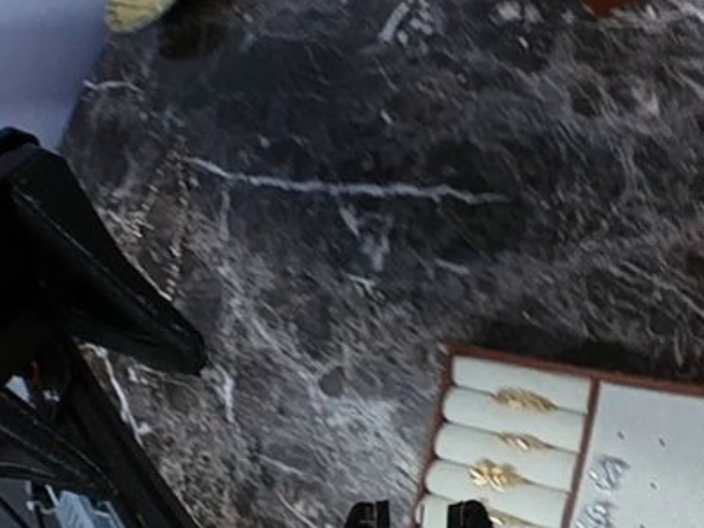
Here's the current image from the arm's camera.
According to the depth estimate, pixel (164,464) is 36.5 cm from the camera.
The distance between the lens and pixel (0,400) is 13.0 cm.
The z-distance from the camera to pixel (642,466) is 17.4 cm.
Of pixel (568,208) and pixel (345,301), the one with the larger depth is pixel (345,301).
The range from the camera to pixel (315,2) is 37.6 cm.
